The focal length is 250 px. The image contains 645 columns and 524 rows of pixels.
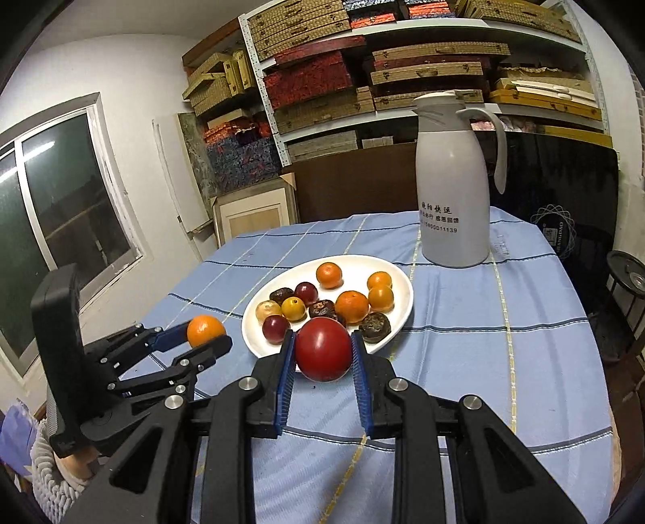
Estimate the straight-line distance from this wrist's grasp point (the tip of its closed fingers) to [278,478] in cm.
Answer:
18.0

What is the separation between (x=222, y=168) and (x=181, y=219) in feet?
1.47

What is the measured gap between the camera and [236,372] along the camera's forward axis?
32.2 centimetres

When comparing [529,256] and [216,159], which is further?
[216,159]

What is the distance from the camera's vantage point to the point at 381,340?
288mm

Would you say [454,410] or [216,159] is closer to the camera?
[454,410]

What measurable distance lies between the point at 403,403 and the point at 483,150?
1.14 metres

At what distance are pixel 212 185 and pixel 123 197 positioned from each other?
26.23 inches

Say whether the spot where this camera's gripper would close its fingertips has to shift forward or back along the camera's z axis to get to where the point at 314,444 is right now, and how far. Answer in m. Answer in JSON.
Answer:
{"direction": "forward", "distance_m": 0.083}

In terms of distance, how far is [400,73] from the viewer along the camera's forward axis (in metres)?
0.80

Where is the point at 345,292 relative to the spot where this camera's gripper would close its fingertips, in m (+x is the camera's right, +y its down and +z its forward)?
(0.028, -0.012, 0.210)

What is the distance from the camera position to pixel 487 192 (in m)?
0.34

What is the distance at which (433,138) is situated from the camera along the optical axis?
1.040 feet

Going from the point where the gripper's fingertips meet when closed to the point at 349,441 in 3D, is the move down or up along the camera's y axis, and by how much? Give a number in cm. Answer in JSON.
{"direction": "down", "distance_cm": 12.9}

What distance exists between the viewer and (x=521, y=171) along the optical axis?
0.78 m

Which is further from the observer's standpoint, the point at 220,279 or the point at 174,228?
the point at 174,228

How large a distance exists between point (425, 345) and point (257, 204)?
131.3cm

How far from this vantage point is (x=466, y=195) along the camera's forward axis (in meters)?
0.33

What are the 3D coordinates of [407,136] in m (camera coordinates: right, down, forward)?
(0.412, -0.689, 1.045)

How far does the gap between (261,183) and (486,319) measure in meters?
1.32

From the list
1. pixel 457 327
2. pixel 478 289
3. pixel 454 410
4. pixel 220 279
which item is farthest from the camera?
pixel 220 279

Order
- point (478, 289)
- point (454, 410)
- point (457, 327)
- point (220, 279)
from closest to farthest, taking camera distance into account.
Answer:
point (454, 410) → point (457, 327) → point (478, 289) → point (220, 279)

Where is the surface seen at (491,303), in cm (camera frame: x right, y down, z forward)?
(24.3, 4.2, 30.0)

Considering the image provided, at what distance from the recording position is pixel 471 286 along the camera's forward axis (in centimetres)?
34.4

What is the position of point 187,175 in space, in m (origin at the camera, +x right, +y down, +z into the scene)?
(-0.899, -0.650, 1.356)

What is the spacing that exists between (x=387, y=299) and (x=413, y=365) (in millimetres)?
100

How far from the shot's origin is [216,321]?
0.629 feet
